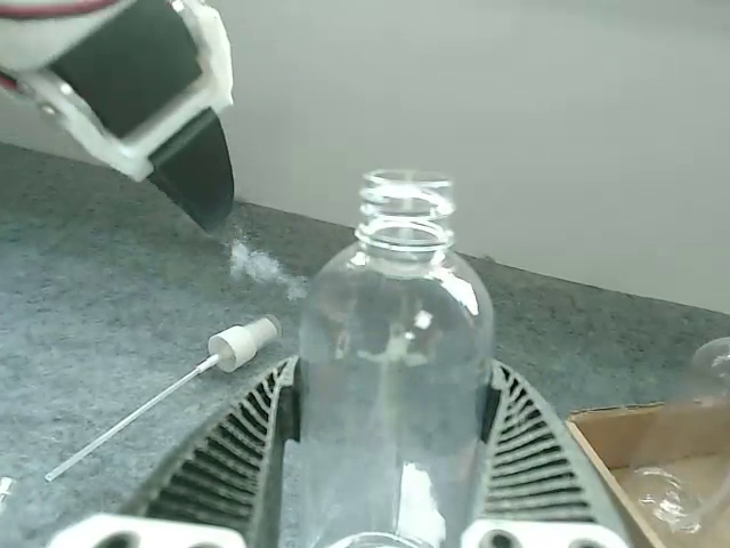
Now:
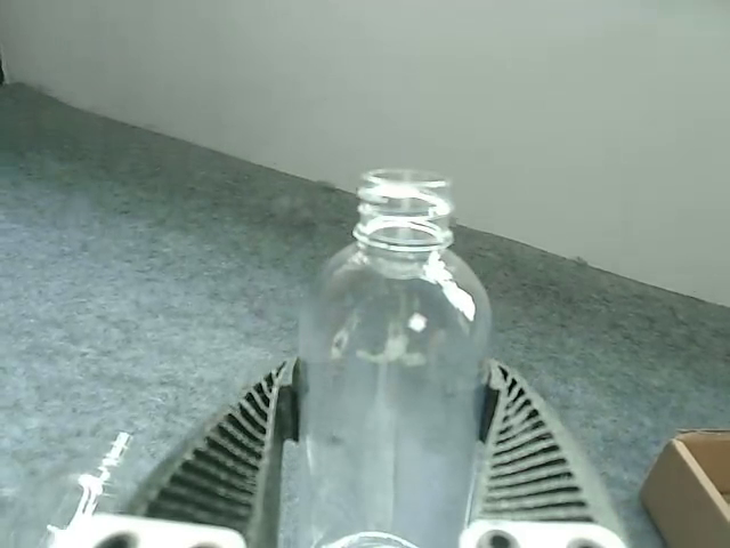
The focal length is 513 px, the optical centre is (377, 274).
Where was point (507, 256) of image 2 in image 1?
hidden
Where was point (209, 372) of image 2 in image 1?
[108, 403]
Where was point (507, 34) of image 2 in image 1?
[399, 45]
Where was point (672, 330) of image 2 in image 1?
[571, 318]
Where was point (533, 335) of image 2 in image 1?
hidden
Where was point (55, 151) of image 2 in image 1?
out of view
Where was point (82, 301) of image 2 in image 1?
out of view
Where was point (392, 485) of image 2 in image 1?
moved
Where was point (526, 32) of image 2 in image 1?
[417, 42]
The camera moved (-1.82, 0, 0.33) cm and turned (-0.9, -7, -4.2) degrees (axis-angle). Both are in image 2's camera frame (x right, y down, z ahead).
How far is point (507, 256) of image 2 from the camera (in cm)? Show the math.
Match in image 1: hidden, so can't triangulate
Estimated depth ~ 43.2 cm
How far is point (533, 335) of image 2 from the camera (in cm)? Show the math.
Match in image 1: hidden, so can't triangulate
Estimated depth ~ 34.6 cm
